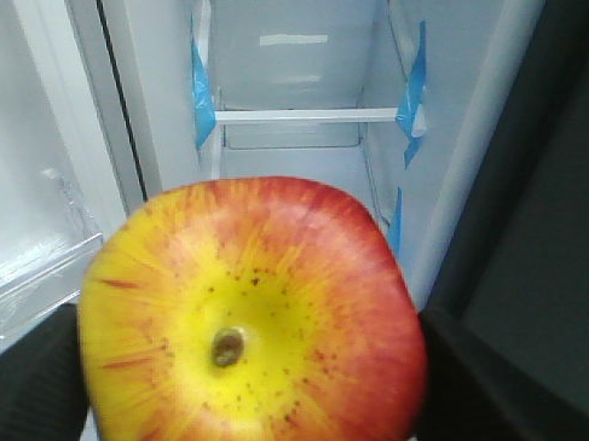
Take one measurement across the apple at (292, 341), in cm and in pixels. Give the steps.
Real size ~ 5.9 cm
Edge pixels: (83, 362), (420, 329)
Size in pixels = sqrt((420 - 83)**2 + (362 - 329)**2) = 339 px
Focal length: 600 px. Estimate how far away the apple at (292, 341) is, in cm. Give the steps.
Distance = focal length * real size / size in pixels = 600 * 5.9 / 339 = 10.4 cm
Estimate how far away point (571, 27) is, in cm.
49.5
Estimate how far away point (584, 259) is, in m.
0.682
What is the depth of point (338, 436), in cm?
9.5
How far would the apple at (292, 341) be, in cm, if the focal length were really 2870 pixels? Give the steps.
Distance = focal length * real size / size in pixels = 2870 * 5.9 / 339 = 49.9 cm
